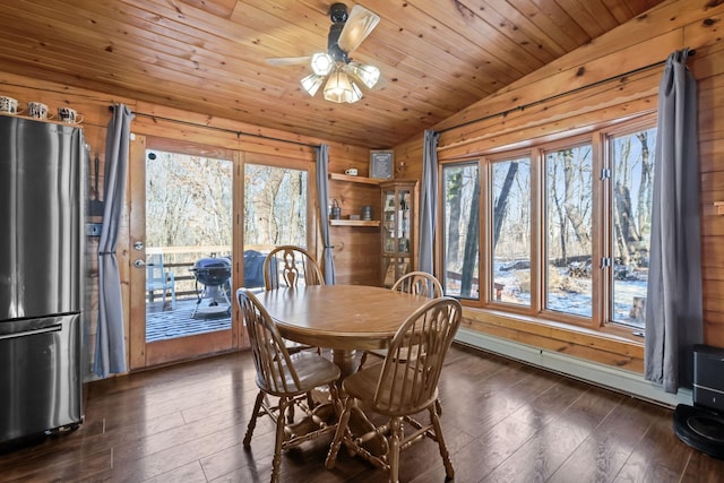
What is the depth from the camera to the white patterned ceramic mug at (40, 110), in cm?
231.2
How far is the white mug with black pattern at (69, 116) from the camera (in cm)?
243.8
